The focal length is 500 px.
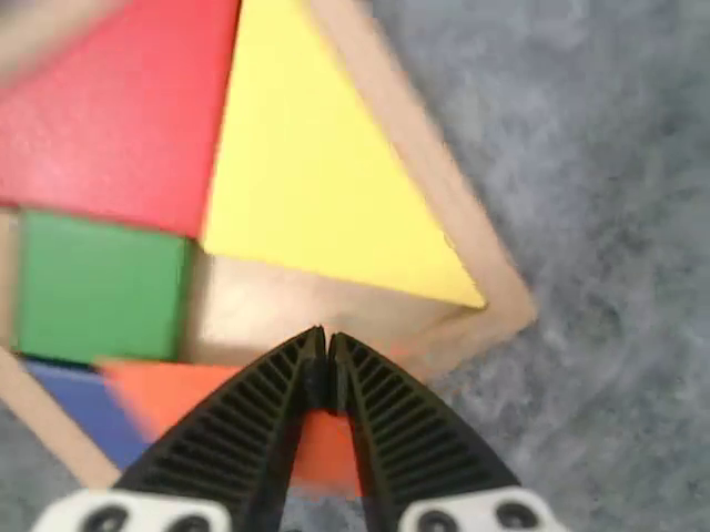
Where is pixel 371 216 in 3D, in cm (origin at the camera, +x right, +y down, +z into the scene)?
(0.1, -1.2, 11.5)

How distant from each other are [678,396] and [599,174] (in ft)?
0.227

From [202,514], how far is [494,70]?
0.108 m

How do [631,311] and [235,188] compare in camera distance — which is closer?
[235,188]

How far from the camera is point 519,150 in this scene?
0.122 m

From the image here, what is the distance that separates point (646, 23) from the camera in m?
0.117

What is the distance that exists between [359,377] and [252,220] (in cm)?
4.3

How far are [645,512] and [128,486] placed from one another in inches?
5.84

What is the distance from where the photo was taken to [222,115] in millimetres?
108

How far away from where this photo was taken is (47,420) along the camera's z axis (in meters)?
0.122

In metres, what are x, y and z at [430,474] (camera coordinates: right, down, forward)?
(0.011, 0.035, 0.084)

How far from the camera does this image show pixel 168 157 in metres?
0.109

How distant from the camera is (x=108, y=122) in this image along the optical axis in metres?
0.107

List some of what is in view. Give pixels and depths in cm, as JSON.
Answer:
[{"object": "orange triangle", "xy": [179, 390], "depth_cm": 11.7}]

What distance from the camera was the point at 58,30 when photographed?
0.336ft

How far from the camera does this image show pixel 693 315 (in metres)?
0.136

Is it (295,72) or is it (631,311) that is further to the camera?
(631,311)

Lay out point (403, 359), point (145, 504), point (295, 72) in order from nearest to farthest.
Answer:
point (145, 504) < point (295, 72) < point (403, 359)
